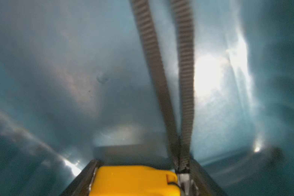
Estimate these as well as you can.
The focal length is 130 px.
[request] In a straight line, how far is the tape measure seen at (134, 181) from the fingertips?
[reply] 1.9 centimetres
